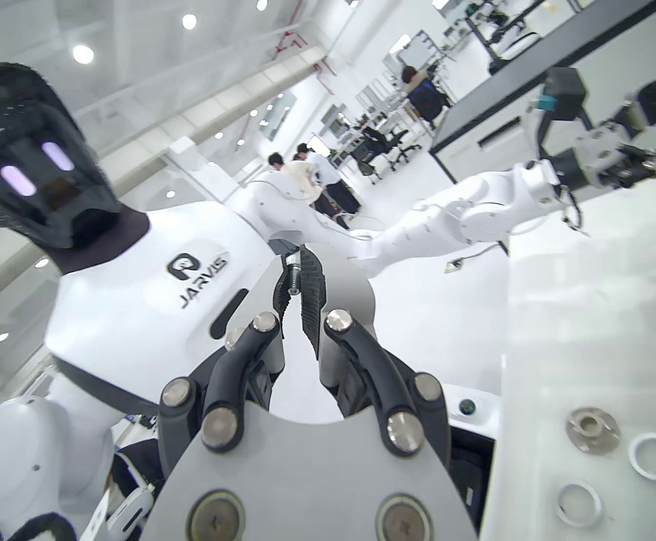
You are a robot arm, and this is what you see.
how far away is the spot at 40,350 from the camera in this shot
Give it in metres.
4.37
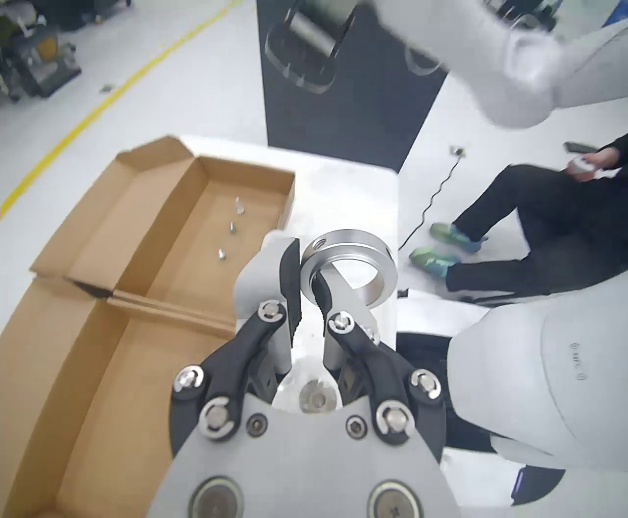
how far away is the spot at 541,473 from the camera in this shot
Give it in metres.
0.57
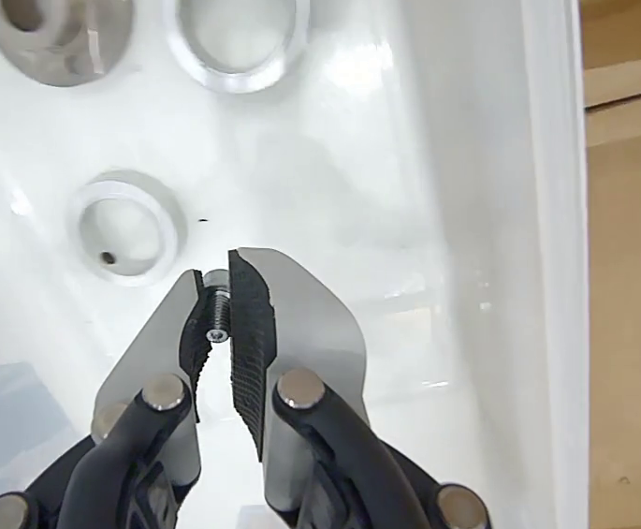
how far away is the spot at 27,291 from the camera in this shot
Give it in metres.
0.21
